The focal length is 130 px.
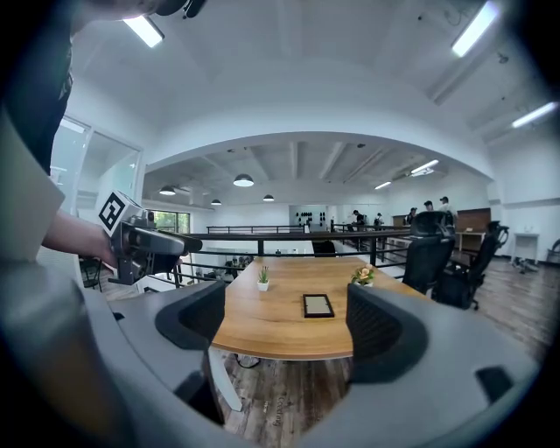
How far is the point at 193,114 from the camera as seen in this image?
1.500 m

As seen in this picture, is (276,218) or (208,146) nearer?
(208,146)

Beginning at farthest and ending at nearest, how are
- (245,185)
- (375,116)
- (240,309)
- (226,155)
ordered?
(226,155) > (245,185) > (375,116) > (240,309)

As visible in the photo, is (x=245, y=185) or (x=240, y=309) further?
(x=245, y=185)

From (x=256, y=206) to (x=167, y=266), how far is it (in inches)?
250.52

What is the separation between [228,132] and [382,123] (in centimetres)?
198.4

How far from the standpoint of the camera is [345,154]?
12.674 feet

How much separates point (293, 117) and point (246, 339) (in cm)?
190.1

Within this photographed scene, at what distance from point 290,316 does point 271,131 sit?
1.666 meters

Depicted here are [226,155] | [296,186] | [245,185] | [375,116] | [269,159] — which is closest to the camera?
[375,116]

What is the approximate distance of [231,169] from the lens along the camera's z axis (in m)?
4.520

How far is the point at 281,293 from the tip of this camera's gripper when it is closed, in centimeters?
58.1

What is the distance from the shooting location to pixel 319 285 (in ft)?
2.207

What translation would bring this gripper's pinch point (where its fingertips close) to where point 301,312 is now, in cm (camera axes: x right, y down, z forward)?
(8.3, 30.3, 34.6)

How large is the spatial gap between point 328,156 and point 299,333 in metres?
4.899

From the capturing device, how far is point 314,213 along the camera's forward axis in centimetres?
668.1

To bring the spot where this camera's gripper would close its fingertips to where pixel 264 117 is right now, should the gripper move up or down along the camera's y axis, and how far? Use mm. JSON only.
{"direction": "up", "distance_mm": 1319}

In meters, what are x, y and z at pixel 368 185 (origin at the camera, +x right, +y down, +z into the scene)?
(4.119, -1.682, 5.525)

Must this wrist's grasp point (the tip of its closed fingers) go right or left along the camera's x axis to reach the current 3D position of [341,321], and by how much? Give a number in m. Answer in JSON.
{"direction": "right", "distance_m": 0.219}

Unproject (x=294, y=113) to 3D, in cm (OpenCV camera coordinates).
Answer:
(15.1, -130.5, 133.5)

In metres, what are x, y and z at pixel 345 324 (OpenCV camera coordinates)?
(0.218, 0.355, 0.363)

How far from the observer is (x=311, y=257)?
1.230 meters

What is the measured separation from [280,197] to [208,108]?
481.5cm

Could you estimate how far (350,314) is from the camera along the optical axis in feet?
0.224

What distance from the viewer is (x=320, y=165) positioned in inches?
190.73

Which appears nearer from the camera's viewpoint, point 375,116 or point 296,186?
point 375,116

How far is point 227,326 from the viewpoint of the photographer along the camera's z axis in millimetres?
358
